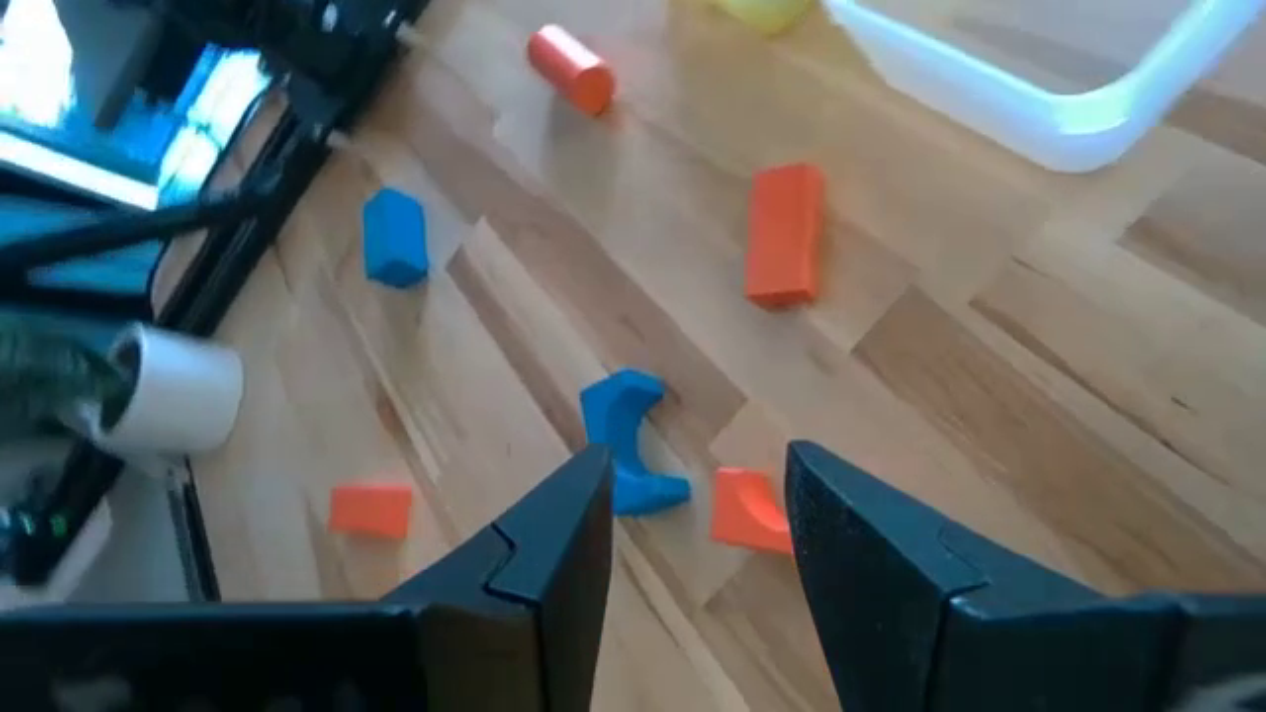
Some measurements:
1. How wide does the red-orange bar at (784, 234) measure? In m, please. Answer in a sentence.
The real-world width of the red-orange bar at (784, 234) is close to 0.03 m.
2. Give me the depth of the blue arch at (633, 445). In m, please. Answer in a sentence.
Relative to the camera, the blue arch at (633, 445) sits at a depth of 0.31 m.
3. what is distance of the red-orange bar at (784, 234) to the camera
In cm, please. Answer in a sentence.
In this image, the depth of the red-orange bar at (784, 234) is roughly 29 cm.
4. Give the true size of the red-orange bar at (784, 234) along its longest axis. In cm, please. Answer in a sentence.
The longest visible dimension of the red-orange bar at (784, 234) is 7 cm.
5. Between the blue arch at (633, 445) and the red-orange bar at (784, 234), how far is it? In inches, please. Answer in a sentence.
The red-orange bar at (784, 234) and the blue arch at (633, 445) sit about 5 in from each other.
